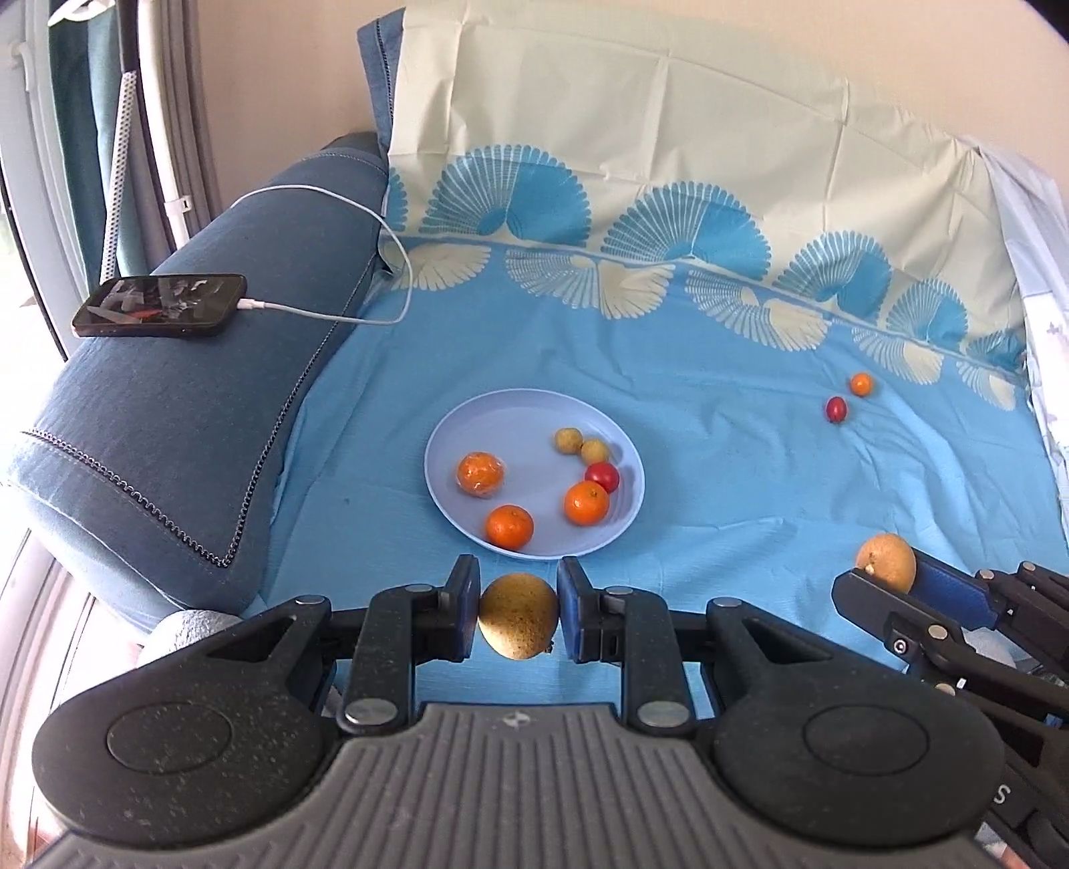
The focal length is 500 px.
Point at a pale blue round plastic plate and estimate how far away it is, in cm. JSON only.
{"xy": [510, 424], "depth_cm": 48.7}
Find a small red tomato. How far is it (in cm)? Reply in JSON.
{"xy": [599, 472], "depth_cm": 43.8}
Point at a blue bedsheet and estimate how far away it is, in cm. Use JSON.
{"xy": [762, 496], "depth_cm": 46.4}
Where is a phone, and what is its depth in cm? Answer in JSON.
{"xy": [161, 306], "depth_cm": 31.3}
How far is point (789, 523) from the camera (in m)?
0.429
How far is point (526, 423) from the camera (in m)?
0.490
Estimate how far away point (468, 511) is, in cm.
41.1
